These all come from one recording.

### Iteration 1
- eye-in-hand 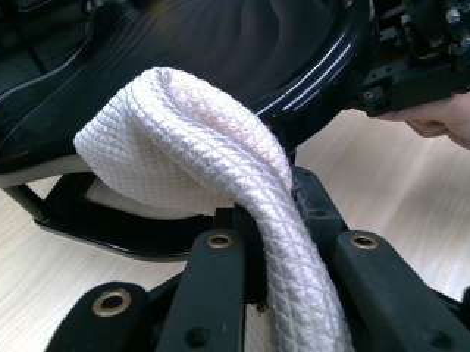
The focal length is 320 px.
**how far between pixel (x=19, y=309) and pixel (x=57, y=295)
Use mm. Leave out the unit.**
32


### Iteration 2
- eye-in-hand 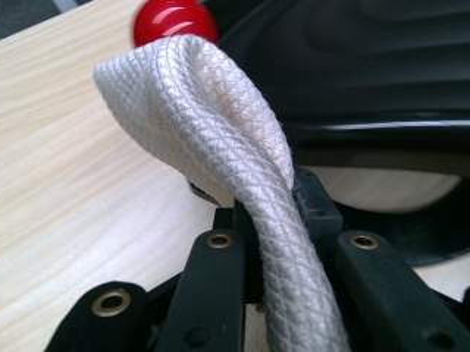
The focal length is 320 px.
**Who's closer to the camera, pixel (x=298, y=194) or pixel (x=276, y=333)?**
pixel (x=276, y=333)

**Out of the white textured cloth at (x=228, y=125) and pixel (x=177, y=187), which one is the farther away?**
pixel (x=177, y=187)


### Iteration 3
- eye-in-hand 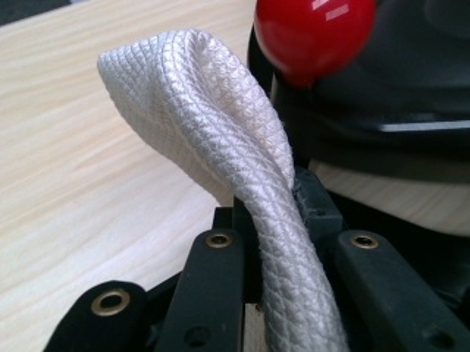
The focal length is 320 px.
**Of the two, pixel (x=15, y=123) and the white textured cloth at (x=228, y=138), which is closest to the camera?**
white textured cloth at (x=228, y=138)

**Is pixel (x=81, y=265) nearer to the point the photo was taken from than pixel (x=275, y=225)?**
No.

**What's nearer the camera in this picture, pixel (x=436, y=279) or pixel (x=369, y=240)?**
pixel (x=369, y=240)

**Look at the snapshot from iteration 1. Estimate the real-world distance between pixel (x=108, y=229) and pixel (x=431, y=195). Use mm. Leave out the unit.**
338

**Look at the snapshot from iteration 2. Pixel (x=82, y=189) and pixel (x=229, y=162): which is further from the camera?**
pixel (x=82, y=189)


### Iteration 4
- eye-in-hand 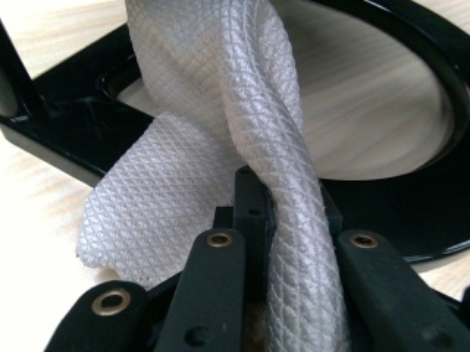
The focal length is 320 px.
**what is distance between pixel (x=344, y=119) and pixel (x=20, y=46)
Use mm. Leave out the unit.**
193

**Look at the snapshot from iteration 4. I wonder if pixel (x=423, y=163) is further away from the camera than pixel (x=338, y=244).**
Yes.

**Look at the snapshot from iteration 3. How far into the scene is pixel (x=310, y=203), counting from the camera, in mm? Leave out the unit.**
86

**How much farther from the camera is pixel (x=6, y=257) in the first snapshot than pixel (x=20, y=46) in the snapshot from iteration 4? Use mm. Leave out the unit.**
121

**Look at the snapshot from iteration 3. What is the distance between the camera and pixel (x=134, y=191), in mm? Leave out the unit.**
214

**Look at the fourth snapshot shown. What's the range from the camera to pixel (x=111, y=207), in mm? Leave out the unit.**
102

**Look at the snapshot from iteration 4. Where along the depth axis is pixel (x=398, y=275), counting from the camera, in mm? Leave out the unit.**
60

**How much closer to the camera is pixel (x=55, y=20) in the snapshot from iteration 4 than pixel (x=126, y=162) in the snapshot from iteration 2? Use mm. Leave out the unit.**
45

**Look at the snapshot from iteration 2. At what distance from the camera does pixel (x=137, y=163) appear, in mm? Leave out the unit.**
255

